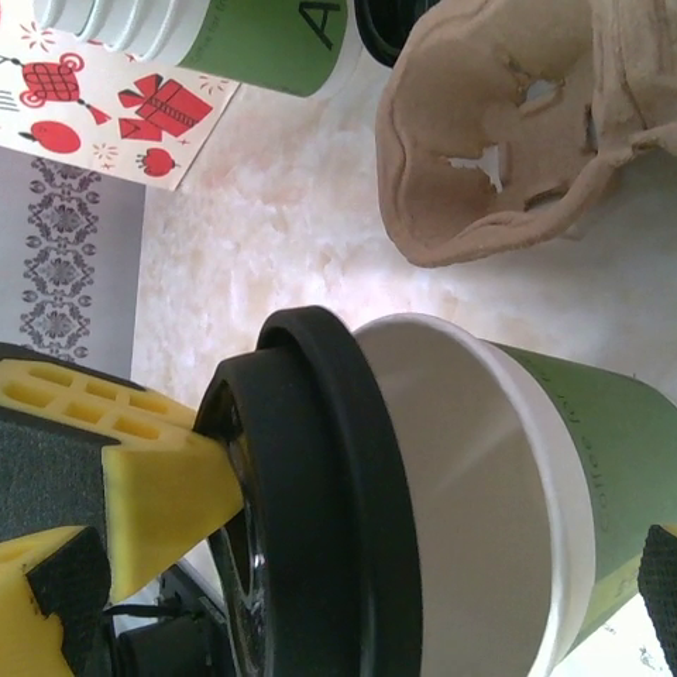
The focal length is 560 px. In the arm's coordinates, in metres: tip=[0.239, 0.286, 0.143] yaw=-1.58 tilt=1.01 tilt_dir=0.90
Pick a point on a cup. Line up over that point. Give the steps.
Cup: at (612, 452)
Spot straight below the gripper: (376, 554)
Gap right in the picture: about 0.012 m
Gap up in the picture: about 0.014 m
Picture right, in the arm's axes = (cos(yaw), sin(yaw)) = (cos(-1.58), sin(-1.58)) = (-0.009, -1.000)
Picture up, in the arm's axes = (-sin(yaw), cos(yaw)) = (1.000, -0.009)
Move = gap right * picture right + gap up * picture up = 0.012 * (-0.009, -1.000) + 0.014 * (1.000, -0.009) = (0.014, -0.012) m
Target = tip + move = (0.239, 0.286) + (0.014, -0.012) = (0.253, 0.274) m
Length of the move = sqrt(0.014^2 + (-0.012)^2) = 0.018 m
Already lined up (within 0.02 m)? 0.018 < 0.02, so yes
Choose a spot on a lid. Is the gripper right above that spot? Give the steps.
Lid: at (330, 494)
Spot straight below the gripper: (376, 554)
Gap right in the picture: about -0.001 m
Gap up in the picture: about 0.011 m
Picture right, in the arm's axes = (cos(yaw), sin(yaw)) = (cos(-1.58), sin(-1.58)) = (-0.009, -1.000)
Picture up, in the arm's axes = (-sin(yaw), cos(yaw)) = (1.000, -0.009)
Move = gap right * picture right + gap up * picture up = -0.001 * (-0.009, -1.000) + 0.011 * (1.000, -0.009) = (0.011, 0.001) m
Target = tip + move = (0.239, 0.286) + (0.011, 0.001) = (0.250, 0.287) m
Length of the move = sqrt(0.011^2 + 0.001^2) = 0.011 m
Lined up (within 0.02 m)? 0.011 < 0.02, so yes
